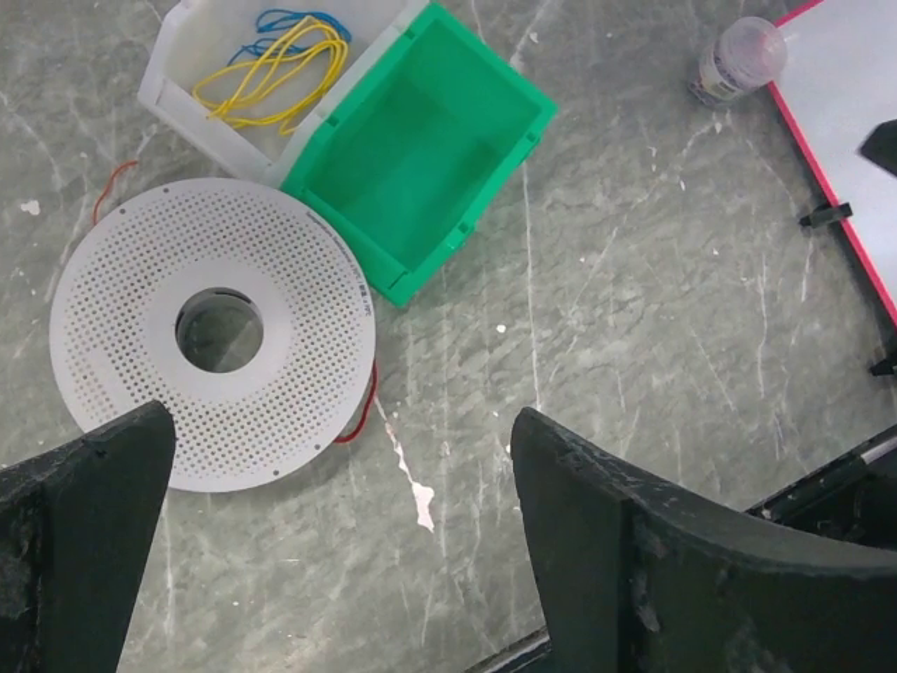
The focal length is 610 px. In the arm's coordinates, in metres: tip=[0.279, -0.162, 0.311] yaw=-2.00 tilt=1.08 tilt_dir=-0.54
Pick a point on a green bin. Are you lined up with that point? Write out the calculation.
Green bin: pixel (418, 147)
Spot straight below the gripper: (279, 433)
Error right in the picture ≈ 0.107 m
Error up in the picture ≈ 0.234 m
Picture right, in the arm's axes = (cos(yaw), sin(yaw)) = (cos(-2.00), sin(-2.00)) = (-0.416, -0.909)
Picture up, in the arm's axes = (-sin(yaw), cos(yaw)) = (0.909, -0.416)
Move = error right · picture right + error up · picture up = 0.107 · (-0.416, -0.909) + 0.234 · (0.909, -0.416) = (0.168, -0.195) m
Target = tip + move = (0.279, -0.162) + (0.168, -0.195) = (0.447, -0.357) m
Length of the move = √(0.168² + (-0.195)²) = 0.257 m
Lined up (within 0.02 m)? 0.257 ≥ 0.02, so no
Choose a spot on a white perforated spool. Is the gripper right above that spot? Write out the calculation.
White perforated spool: pixel (212, 330)
Spot straight below the gripper: (279, 433)
Error right in the picture ≈ -0.048 m
Error up in the picture ≈ 0.075 m
Picture right, in the arm's axes = (cos(yaw), sin(yaw)) = (cos(-2.00), sin(-2.00)) = (-0.416, -0.909)
Picture up, in the arm's axes = (-sin(yaw), cos(yaw)) = (0.909, -0.416)
Move = error right · picture right + error up · picture up = -0.048 · (-0.416, -0.909) + 0.075 · (0.909, -0.416) = (0.088, 0.012) m
Target = tip + move = (0.279, -0.162) + (0.088, 0.012) = (0.367, -0.150) m
Length of the move = √(0.088² + 0.012²) = 0.089 m
Lined up (within 0.02 m)? 0.089 ≥ 0.02, so no
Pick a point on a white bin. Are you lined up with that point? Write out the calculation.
White bin: pixel (173, 70)
Spot straight below the gripper: (279, 433)
Error right in the picture ≈ -0.083 m
Error up in the picture ≈ 0.250 m
Picture right, in the arm's axes = (cos(yaw), sin(yaw)) = (cos(-2.00), sin(-2.00)) = (-0.416, -0.909)
Picture up, in the arm's axes = (-sin(yaw), cos(yaw)) = (0.909, -0.416)
Move = error right · picture right + error up · picture up = -0.083 · (-0.416, -0.909) + 0.250 · (0.909, -0.416) = (0.262, -0.029) m
Target = tip + move = (0.279, -0.162) + (0.262, -0.029) = (0.541, -0.191) m
Length of the move = √(0.262² + (-0.029)²) = 0.264 m
Lined up (within 0.02 m)? 0.264 ≥ 0.02, so no
